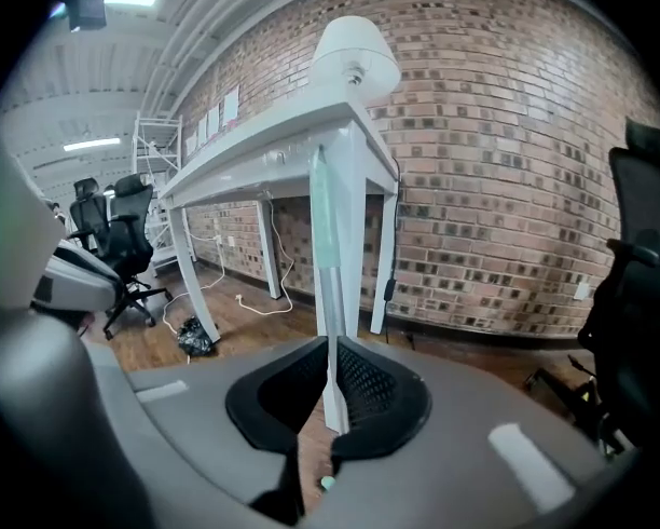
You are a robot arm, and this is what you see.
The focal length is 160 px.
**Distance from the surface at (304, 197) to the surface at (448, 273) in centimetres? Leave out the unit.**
79.9

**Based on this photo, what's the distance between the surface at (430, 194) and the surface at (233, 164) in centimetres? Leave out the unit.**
66.8

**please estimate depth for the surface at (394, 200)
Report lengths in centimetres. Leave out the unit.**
55.9

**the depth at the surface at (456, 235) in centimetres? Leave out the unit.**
55.6

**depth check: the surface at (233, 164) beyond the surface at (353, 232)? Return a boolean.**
true

